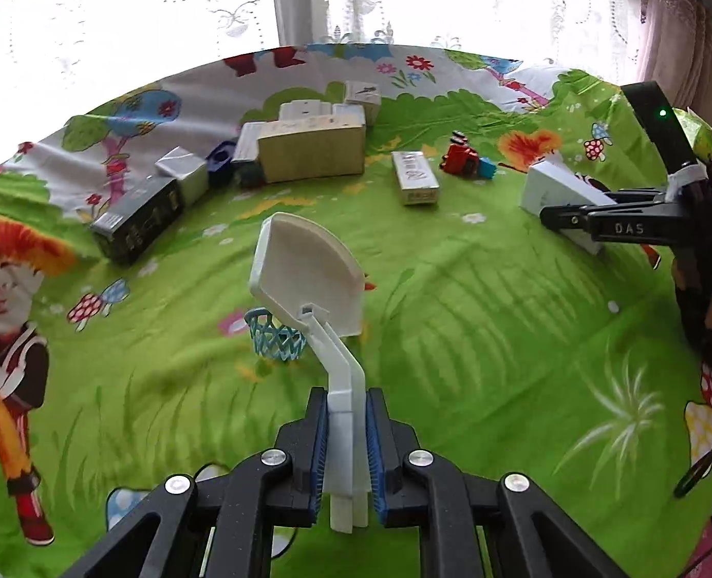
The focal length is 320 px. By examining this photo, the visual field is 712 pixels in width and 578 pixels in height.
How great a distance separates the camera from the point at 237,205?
264 mm

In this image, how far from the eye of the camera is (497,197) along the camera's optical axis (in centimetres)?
26.0

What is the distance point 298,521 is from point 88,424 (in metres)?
0.152

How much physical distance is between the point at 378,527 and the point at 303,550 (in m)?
0.030

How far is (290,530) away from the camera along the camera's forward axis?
9.1cm

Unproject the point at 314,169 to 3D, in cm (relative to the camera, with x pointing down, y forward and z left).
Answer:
(-11.4, 28.5, 3.8)

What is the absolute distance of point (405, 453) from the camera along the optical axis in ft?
0.240

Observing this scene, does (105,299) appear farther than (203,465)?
Yes

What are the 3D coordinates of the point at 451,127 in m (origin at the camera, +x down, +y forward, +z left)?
(-0.213, 0.364, -0.126)

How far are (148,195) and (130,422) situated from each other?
190 millimetres

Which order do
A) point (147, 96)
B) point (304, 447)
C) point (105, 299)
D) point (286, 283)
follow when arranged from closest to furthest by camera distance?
point (304, 447) → point (286, 283) → point (105, 299) → point (147, 96)

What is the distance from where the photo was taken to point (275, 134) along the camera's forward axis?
0.839 feet

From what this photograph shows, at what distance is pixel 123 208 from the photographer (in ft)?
0.680

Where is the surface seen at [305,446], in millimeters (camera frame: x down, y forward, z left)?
(41, 75, 13)

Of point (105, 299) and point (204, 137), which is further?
point (204, 137)

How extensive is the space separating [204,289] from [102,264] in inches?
5.32

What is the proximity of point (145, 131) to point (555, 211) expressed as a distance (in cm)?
42.6

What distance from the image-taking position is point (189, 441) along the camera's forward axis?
11.7 cm

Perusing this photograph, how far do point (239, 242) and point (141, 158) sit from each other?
20.6 centimetres

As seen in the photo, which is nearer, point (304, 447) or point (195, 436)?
point (304, 447)

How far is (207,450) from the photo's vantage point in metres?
0.115

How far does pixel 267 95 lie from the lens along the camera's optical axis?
336 mm

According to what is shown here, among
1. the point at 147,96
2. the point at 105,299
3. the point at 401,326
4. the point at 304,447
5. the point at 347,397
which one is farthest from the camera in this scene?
the point at 147,96
